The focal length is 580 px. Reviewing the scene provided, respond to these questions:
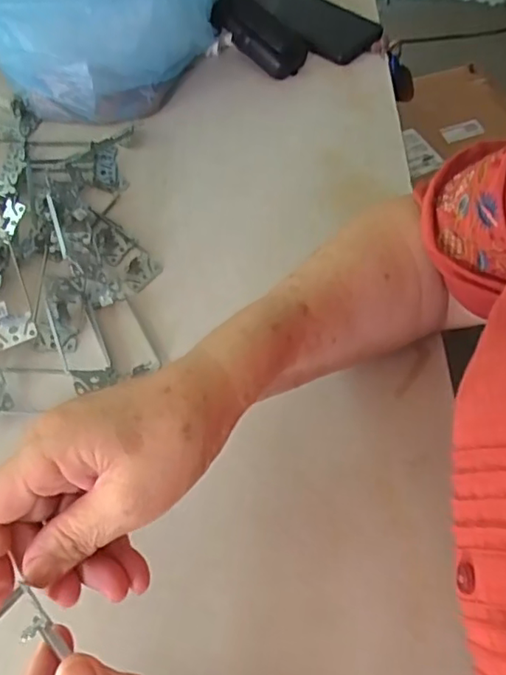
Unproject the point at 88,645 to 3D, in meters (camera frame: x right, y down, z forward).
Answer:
(-0.093, 0.173, 0.325)

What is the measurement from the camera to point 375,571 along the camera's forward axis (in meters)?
0.368

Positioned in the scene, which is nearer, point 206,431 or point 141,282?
point 206,431

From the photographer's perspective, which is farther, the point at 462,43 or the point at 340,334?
the point at 462,43

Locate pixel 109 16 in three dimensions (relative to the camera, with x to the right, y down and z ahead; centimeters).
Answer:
(-12.7, -28.4, 49.1)

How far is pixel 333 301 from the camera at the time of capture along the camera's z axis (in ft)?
1.136

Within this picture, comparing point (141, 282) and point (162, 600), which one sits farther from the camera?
point (141, 282)

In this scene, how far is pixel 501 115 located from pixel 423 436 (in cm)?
96.4

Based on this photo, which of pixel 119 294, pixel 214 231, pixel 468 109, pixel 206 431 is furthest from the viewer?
pixel 468 109

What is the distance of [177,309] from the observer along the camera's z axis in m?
0.462

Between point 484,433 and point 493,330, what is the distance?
0.051 metres

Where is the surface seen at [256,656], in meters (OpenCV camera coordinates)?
(0.000, 0.182, 0.343)

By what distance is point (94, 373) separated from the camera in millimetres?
405

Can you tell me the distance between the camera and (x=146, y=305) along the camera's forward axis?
0.458 meters

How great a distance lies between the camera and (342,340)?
359mm

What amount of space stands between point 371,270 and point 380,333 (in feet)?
0.143

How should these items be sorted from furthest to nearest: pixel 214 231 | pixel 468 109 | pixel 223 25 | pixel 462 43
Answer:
pixel 462 43 > pixel 468 109 > pixel 223 25 > pixel 214 231

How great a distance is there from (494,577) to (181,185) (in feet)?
1.311

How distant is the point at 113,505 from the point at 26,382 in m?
0.188

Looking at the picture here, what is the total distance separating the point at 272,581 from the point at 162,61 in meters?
0.457

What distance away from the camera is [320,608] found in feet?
1.171

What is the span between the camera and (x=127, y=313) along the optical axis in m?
0.447

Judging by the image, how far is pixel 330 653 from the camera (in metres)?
0.347
